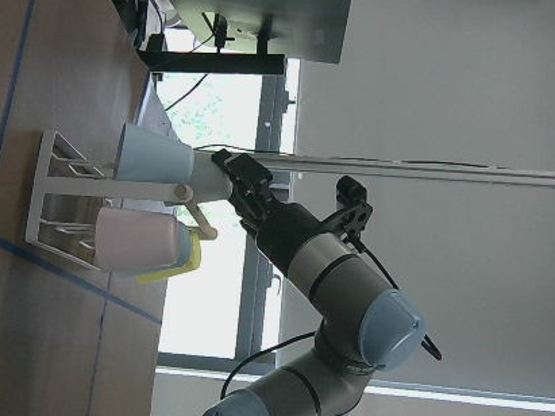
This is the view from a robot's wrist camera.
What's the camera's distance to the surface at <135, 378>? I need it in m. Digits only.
1.17
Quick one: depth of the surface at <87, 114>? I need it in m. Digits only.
0.84
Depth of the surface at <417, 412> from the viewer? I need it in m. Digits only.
2.31
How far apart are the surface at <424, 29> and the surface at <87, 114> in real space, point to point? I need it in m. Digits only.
2.25
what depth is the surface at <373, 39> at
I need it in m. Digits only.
2.80
